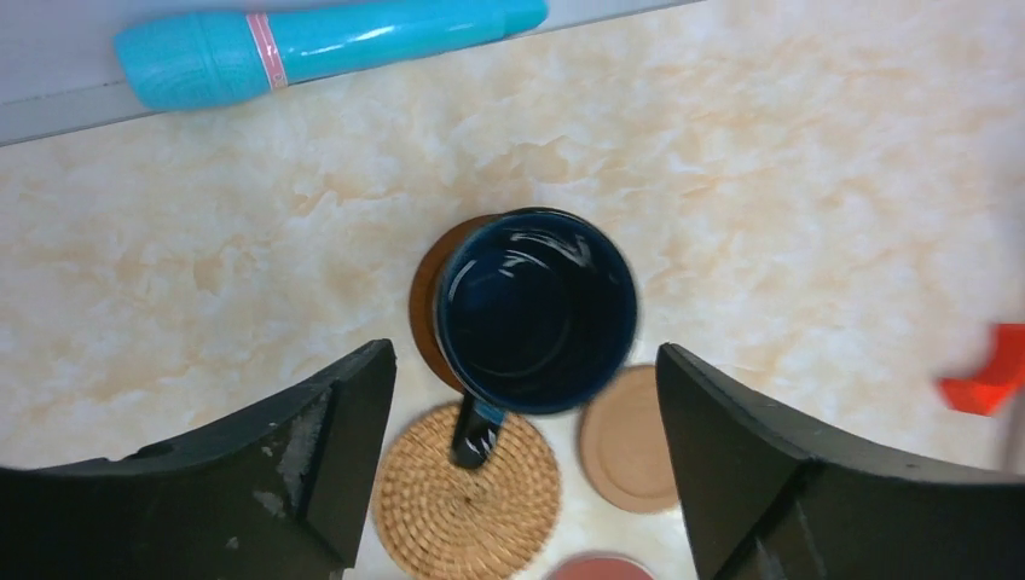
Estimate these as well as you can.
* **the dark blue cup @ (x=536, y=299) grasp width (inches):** 3.3
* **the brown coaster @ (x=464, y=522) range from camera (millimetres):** 298
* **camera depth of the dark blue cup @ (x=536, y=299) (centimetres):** 30.1
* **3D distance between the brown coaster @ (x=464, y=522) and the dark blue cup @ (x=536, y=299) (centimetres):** 13.4
